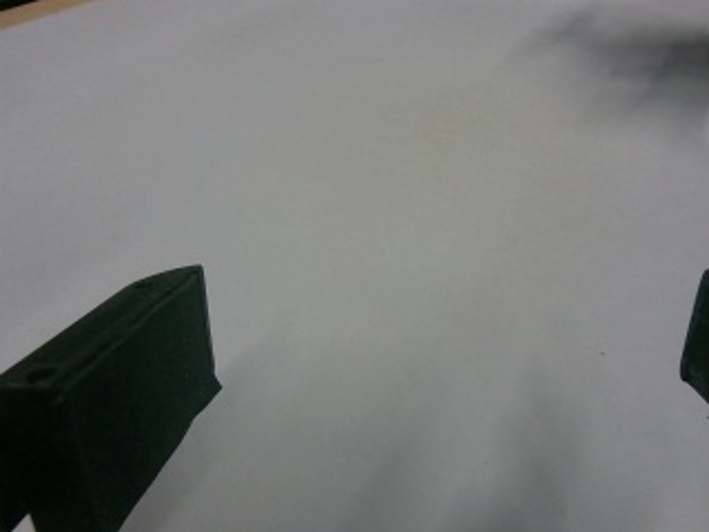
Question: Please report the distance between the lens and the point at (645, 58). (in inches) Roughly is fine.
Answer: 13

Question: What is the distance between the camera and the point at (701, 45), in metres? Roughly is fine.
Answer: 0.34

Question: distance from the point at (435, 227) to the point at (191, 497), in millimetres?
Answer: 138

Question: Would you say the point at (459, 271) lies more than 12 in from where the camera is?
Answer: No.

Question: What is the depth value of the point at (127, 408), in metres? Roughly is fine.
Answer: 0.07

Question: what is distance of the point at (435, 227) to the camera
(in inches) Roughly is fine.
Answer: 8

